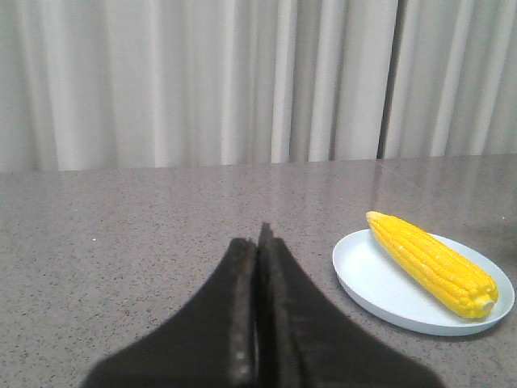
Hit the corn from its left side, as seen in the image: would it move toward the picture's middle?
no
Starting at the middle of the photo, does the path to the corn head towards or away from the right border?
towards
